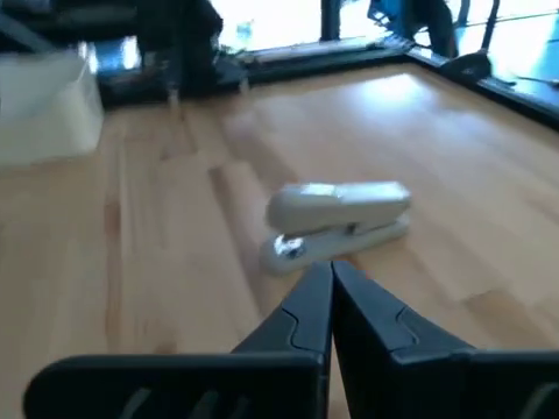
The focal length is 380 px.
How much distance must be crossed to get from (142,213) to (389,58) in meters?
0.525

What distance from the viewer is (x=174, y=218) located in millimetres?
351

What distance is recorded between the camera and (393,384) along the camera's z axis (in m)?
0.055

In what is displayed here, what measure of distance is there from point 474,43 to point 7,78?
12.295ft

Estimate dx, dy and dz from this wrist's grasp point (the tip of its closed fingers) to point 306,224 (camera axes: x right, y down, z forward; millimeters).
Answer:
(4, -8, 161)

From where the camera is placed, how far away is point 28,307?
0.904ft

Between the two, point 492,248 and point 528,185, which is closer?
point 492,248

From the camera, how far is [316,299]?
3.06 inches

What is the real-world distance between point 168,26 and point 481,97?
1.510 feet

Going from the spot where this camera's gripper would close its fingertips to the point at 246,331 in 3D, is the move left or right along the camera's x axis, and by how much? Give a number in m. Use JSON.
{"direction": "left", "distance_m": 0.037}

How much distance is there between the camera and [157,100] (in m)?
0.579

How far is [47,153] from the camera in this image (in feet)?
1.426

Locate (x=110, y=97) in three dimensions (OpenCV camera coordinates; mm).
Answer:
(-245, -163, 558)

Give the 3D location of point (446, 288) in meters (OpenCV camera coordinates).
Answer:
(0.120, 0.057, 0.266)

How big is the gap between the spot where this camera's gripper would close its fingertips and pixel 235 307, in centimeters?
17.0

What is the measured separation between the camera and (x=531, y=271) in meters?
0.271

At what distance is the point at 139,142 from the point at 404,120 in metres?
0.339

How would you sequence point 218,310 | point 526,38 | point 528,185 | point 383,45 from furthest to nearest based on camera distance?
point 526,38
point 383,45
point 528,185
point 218,310

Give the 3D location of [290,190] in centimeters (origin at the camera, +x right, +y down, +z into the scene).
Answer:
(0.8, -1.4, 27.2)

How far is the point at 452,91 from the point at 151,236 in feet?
1.573

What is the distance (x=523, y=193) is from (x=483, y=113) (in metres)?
0.189

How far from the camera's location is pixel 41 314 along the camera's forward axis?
0.270 m

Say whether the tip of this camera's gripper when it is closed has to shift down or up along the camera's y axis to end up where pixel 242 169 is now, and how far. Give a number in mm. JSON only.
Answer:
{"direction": "up", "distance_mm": 62}

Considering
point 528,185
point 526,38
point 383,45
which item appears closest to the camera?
point 528,185

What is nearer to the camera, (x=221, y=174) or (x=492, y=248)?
(x=492, y=248)

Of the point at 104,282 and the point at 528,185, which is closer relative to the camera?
the point at 104,282

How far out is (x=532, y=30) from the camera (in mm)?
3776
